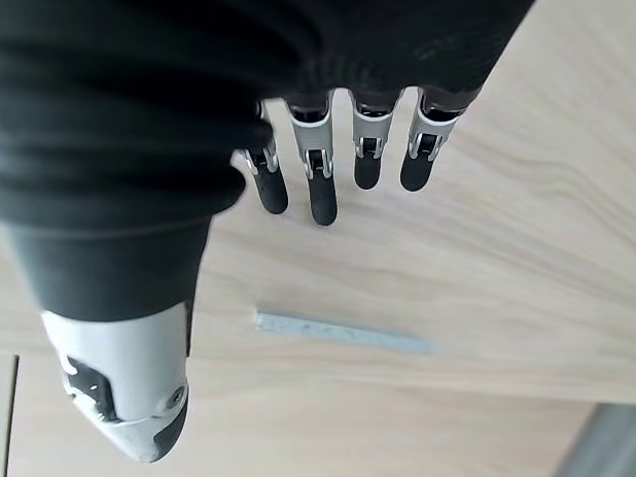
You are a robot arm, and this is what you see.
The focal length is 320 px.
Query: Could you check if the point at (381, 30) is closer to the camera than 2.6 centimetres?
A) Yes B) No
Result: B
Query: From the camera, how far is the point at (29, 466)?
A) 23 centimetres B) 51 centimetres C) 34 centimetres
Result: A
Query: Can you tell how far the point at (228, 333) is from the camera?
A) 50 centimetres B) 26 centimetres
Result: B
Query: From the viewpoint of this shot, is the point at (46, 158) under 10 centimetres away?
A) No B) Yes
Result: B
